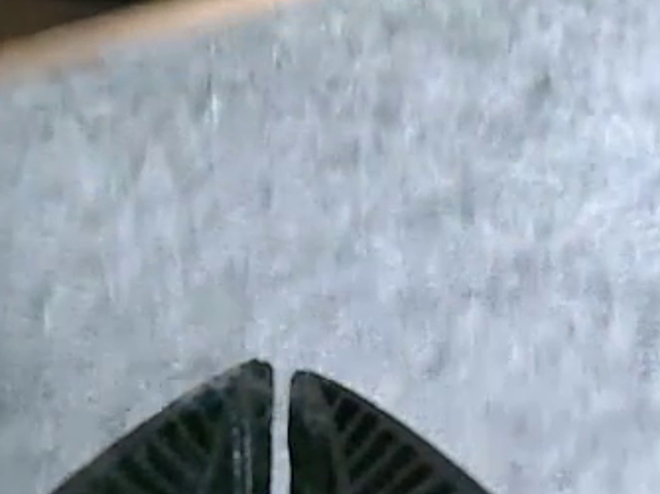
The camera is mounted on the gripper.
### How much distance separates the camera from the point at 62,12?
211 mm from the camera.

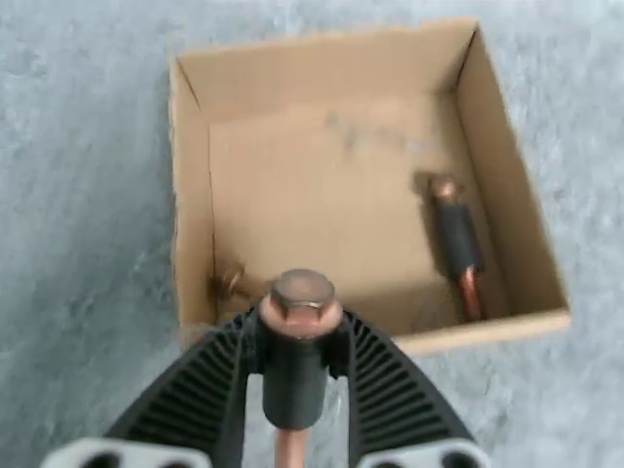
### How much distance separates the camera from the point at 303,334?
107 mm from the camera.

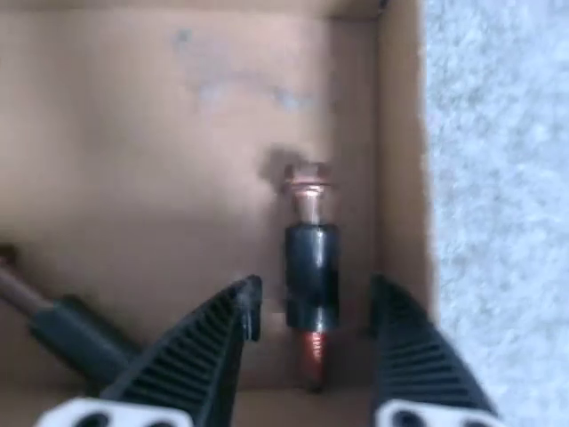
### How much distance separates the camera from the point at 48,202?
151 mm from the camera.

